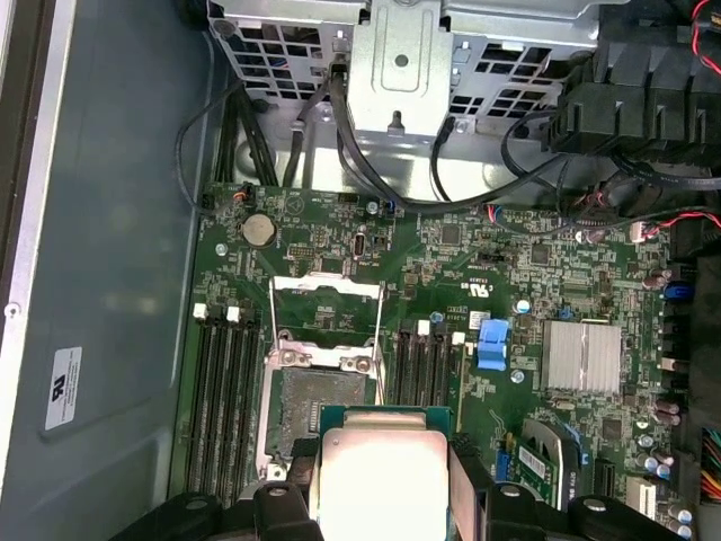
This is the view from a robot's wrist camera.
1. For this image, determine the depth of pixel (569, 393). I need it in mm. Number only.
277
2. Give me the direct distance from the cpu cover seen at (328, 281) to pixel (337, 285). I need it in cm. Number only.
0.6
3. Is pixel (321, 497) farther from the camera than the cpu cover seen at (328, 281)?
no
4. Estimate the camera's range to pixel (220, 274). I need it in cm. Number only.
28.6
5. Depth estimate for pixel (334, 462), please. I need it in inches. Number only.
5.6
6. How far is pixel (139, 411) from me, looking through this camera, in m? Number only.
0.235
